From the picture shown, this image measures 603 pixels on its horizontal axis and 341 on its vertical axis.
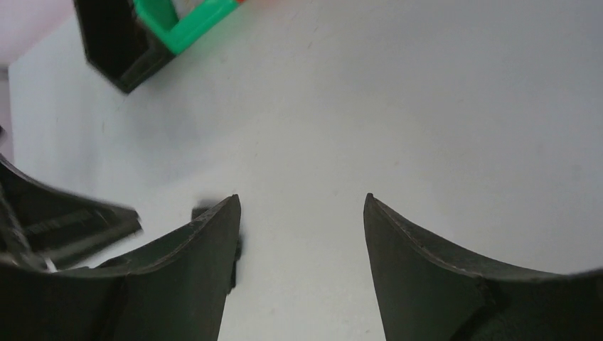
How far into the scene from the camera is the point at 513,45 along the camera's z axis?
28.7 centimetres

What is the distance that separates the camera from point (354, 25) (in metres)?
0.355

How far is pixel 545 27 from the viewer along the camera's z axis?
0.908 feet

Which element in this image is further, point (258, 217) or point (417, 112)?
point (258, 217)

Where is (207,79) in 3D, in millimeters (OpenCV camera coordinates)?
(-140, -133, 445)

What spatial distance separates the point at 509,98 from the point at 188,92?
1.340ft

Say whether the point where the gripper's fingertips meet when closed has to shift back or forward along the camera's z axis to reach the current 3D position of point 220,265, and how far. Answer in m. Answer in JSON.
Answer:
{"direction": "back", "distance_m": 0.033}

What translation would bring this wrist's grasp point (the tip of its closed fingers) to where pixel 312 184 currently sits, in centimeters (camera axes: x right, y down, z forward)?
(1.1, -0.1, 21.5)

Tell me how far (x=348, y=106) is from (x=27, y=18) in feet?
2.252

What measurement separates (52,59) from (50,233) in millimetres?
569

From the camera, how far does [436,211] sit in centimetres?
30.6

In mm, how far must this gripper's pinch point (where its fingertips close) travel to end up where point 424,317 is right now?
81

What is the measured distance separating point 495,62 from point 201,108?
368 millimetres

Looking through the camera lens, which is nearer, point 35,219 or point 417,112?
point 35,219

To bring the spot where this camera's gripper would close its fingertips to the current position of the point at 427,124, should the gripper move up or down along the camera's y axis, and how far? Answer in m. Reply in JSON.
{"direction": "up", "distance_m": 0.064}

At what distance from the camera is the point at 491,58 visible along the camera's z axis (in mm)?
294

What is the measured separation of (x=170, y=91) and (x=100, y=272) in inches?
18.45

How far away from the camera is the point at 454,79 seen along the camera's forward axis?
0.307 metres

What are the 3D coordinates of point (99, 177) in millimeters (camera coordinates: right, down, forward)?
(-362, 13, 537)

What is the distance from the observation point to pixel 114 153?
524 mm

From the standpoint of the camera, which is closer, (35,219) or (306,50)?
(35,219)

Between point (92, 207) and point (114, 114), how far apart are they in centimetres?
33.0

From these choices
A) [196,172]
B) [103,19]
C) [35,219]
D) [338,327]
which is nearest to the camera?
[35,219]

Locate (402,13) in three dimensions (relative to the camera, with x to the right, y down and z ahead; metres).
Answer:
(0.108, -0.171, 0.333)

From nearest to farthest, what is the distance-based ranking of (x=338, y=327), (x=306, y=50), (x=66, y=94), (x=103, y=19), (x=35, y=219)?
1. (x=35, y=219)
2. (x=338, y=327)
3. (x=306, y=50)
4. (x=103, y=19)
5. (x=66, y=94)

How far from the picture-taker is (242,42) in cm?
42.3

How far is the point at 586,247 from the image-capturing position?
0.837ft
